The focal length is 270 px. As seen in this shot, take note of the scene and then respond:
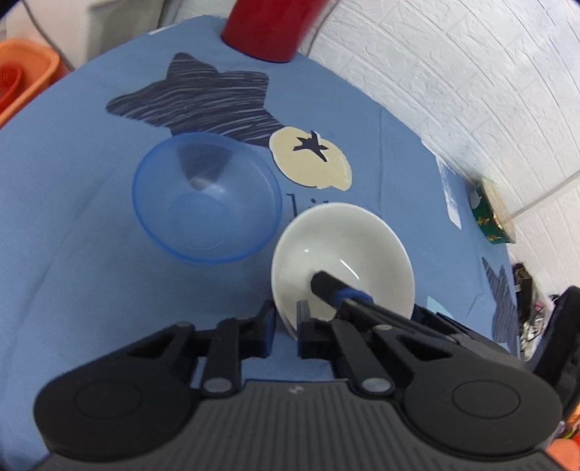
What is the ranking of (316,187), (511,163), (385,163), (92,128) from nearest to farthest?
1. (92,128)
2. (316,187)
3. (385,163)
4. (511,163)

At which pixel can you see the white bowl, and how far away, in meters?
(344, 253), 0.205 meters

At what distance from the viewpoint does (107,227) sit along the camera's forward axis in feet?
0.522

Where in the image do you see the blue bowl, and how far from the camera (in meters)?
(206, 199), 0.209 meters

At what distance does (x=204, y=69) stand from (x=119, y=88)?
115 mm

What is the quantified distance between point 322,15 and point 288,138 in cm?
30.4

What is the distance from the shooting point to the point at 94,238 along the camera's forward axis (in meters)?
0.151

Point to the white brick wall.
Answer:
(452,73)

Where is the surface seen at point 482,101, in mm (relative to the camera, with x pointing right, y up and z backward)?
(368, 280, -399)

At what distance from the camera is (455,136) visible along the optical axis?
48.5 centimetres

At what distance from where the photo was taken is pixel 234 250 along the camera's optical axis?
0.668 ft

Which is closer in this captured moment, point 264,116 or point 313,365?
point 313,365

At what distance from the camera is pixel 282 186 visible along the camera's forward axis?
25.5 cm

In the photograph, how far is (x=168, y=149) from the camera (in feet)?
0.535

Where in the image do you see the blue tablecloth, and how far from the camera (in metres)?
(73,202), 0.149 metres

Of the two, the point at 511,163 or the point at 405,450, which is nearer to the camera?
the point at 405,450

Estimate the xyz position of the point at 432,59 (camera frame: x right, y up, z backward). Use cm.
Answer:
(24.5, 33.7, -37.4)

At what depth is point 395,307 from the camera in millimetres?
182

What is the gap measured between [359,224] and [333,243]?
24 millimetres

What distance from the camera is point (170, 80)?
24.4 centimetres

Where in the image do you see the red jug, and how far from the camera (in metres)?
(268, 28), 0.313 metres

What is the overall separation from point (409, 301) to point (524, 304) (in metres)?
0.800
